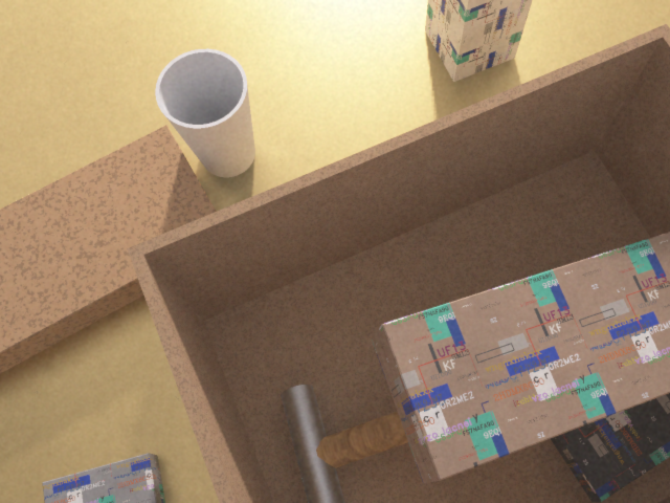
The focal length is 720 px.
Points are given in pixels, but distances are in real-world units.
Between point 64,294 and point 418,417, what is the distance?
32.1 centimetres

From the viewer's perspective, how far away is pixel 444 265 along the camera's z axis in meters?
0.62

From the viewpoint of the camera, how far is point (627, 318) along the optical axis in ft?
1.54

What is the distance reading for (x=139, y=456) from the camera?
0.56 metres

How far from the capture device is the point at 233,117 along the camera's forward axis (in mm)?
566

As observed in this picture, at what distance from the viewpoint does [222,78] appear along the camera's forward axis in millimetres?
609

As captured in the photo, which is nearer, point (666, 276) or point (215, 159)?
point (666, 276)

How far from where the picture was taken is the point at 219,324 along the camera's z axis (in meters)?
0.61

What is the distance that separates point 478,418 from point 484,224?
23.5 cm

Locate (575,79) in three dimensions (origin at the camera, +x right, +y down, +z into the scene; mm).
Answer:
(168, -120, 495)

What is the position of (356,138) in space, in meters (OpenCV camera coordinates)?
(0.020, -0.105, 0.671)

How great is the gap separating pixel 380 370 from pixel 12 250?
12.75 inches

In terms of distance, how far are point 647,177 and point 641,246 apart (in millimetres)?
121

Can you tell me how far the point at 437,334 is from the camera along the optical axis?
45.4 centimetres

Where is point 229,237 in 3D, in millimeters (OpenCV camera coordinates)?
(-71, -10, 489)

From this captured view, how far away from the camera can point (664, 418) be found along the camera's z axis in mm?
543

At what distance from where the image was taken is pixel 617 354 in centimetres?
46.1

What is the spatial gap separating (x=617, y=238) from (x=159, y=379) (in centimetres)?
41.1

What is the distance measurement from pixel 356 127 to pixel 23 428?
38.8 cm
